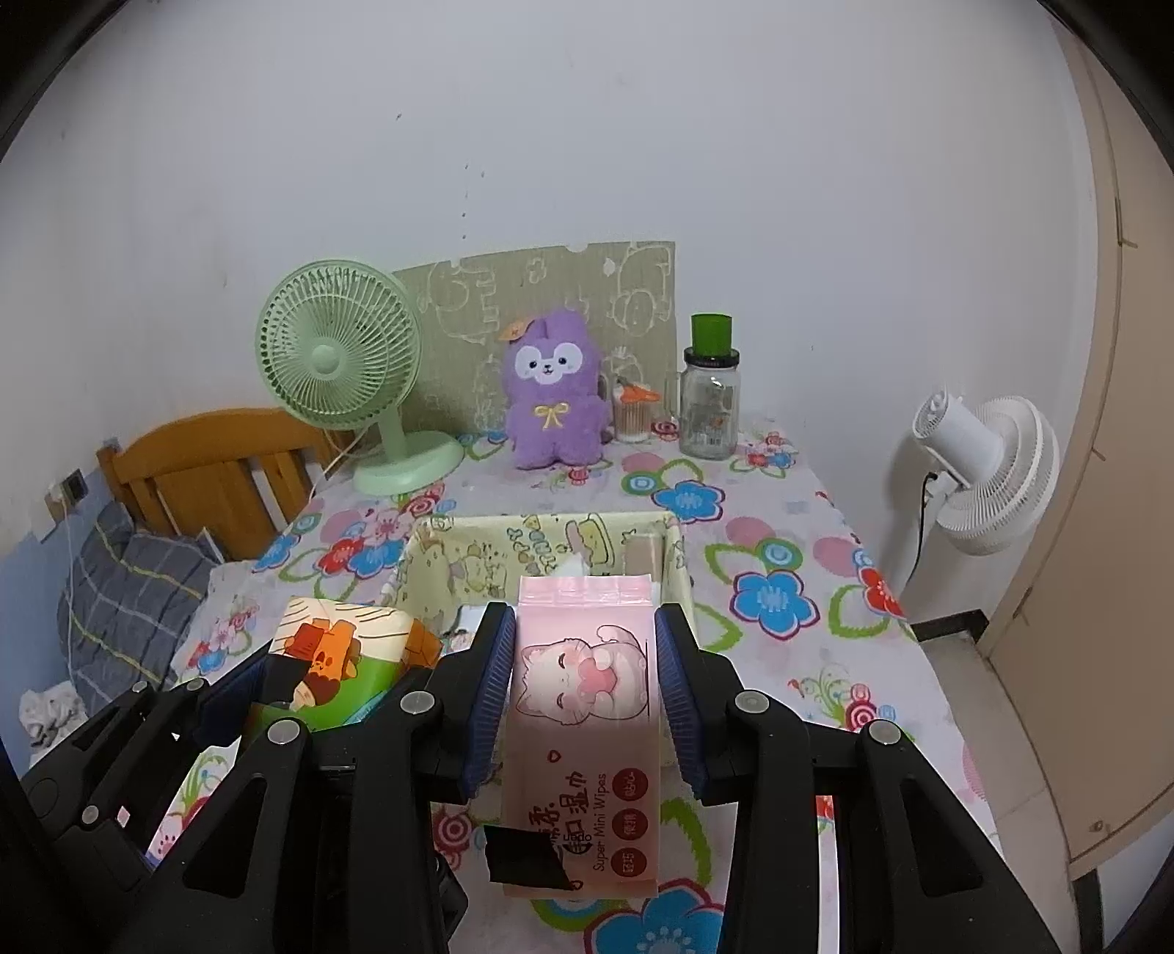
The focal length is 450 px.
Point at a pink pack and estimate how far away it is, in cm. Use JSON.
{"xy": [580, 780], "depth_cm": 9.7}
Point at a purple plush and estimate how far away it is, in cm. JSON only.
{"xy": [556, 415], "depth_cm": 56.3}
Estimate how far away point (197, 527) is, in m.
0.81
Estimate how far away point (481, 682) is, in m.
0.08
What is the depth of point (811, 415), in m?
0.68
